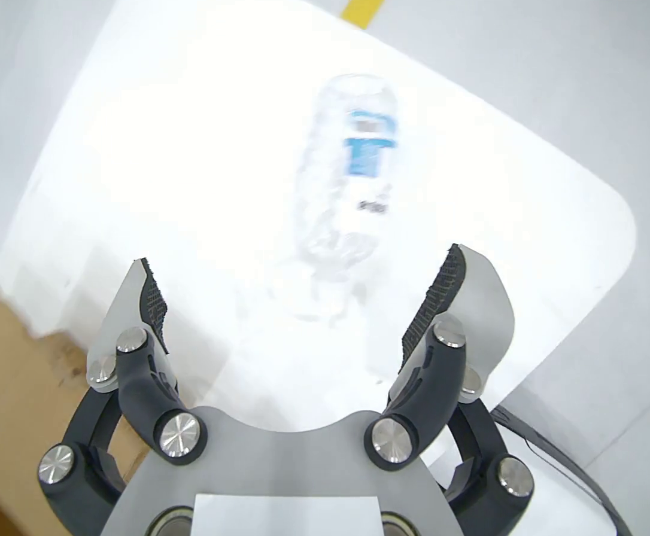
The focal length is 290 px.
Pick the farther one: the point at (245, 315) or the point at (492, 19). Reply in plain English.

It's the point at (492, 19).

Can you tell if the point at (202, 28) is more than 600 mm away from the camera?

No.

Give the depth of the point at (63, 18) relative to the camera. (in millimetres) Reply in plain English.

The camera is 980 mm from the point at (63, 18).

The point at (63, 18) and the point at (492, 19): distance (millimetres)? Reply in plain English.

Just about 1703 mm.

More than 1000 mm between the camera and the point at (516, 101)?

No.

